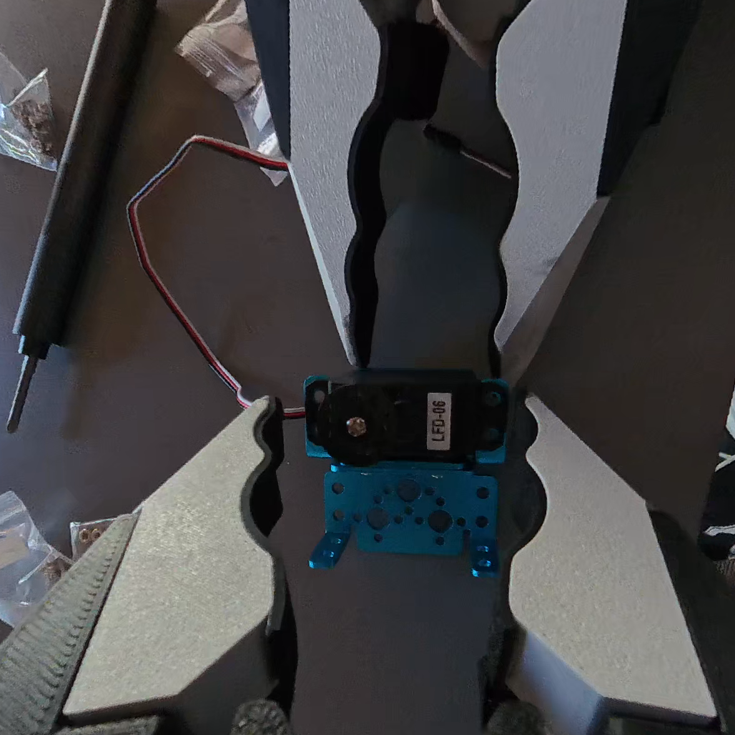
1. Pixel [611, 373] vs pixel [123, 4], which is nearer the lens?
pixel [611, 373]
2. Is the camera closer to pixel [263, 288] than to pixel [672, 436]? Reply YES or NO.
NO
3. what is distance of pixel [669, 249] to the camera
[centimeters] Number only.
16.7
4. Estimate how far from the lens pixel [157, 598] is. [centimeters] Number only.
7.3
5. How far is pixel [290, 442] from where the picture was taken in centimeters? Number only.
18.8
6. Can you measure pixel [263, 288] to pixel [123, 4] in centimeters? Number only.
12.9
